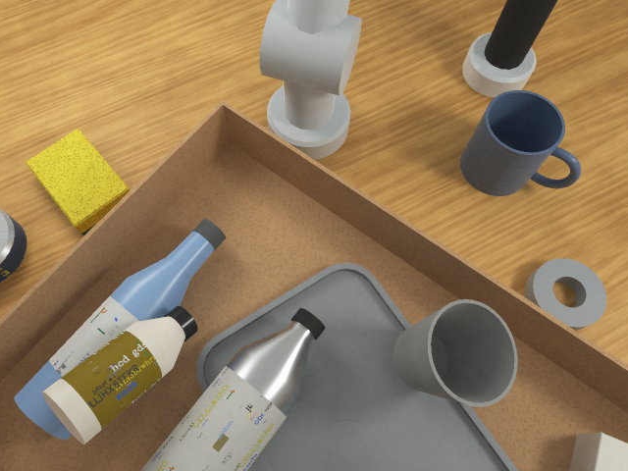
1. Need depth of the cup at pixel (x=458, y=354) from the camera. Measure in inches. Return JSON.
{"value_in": 18.7}
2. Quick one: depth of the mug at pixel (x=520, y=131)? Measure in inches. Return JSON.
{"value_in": 22.8}
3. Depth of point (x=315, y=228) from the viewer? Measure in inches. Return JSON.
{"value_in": 21.7}
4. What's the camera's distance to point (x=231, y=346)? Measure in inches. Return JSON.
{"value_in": 19.5}
